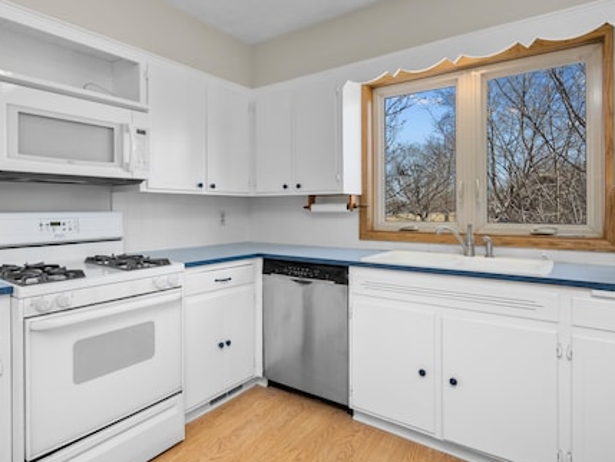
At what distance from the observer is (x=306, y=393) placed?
2.83m

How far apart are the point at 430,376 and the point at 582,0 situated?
2.13 metres

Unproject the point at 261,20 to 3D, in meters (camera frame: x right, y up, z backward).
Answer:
(-0.36, 1.63, -3.06)

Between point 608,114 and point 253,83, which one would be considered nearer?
point 608,114

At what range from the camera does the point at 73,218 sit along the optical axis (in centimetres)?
220

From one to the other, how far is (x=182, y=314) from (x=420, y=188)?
1.81 meters

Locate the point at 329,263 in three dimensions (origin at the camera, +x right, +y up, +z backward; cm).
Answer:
(11, -19, -256)

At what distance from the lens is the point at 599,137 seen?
241 centimetres

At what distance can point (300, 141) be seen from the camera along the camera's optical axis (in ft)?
9.94

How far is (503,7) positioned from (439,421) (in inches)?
91.8

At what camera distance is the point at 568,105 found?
251cm

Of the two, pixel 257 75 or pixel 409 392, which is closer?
pixel 409 392

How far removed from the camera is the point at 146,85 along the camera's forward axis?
2413 millimetres

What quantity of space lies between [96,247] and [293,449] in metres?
1.58

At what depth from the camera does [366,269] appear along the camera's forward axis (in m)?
2.45

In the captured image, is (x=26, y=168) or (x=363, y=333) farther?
(x=363, y=333)

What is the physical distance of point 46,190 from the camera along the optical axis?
2.17 metres

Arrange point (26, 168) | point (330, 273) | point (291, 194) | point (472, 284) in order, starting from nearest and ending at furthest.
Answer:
1. point (26, 168)
2. point (472, 284)
3. point (330, 273)
4. point (291, 194)

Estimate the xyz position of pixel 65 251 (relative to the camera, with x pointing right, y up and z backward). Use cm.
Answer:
(-137, -12, -217)

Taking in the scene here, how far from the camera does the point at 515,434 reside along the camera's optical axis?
209 cm

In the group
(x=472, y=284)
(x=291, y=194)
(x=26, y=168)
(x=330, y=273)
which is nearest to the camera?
(x=26, y=168)

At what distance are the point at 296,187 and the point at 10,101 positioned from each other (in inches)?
74.6

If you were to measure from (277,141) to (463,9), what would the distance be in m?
1.48
